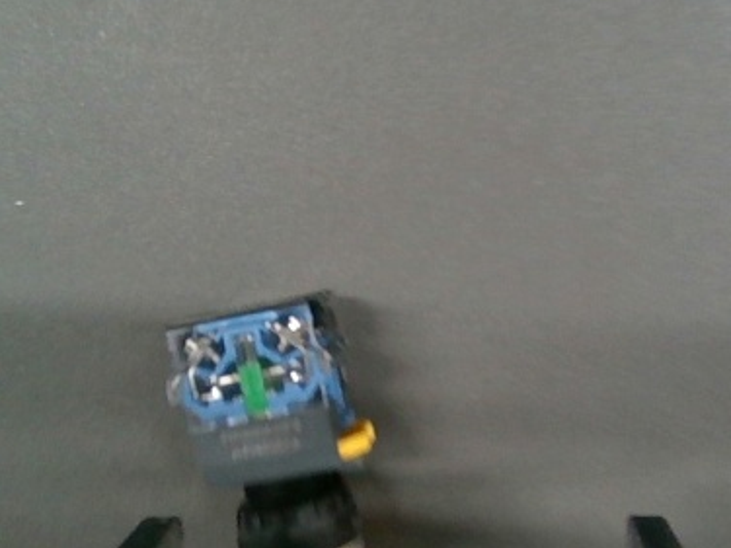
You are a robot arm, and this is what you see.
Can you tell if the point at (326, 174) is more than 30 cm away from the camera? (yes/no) No
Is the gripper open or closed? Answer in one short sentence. The gripper is open.
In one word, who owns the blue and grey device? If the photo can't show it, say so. Unknown
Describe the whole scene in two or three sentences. A small device with a blue face, a green piece in its middle and a grey body lies on a plain grey surface. It has a yellow part sticking out at one side and a black round part at its lower end. Dark gripper tips show at the bottom edge of the photo, and the rest of the surface is nearly empty.
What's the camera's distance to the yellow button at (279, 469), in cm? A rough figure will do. 18 cm
